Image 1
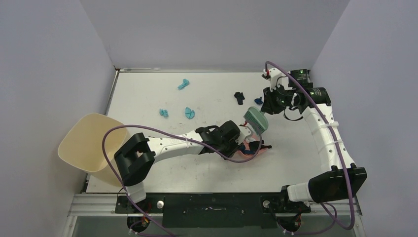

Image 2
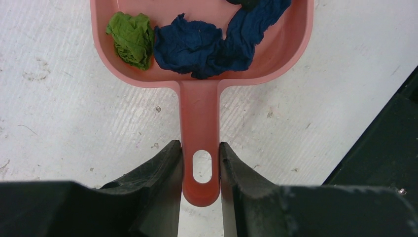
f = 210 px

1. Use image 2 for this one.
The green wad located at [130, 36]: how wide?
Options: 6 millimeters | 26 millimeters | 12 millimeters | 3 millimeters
26 millimeters
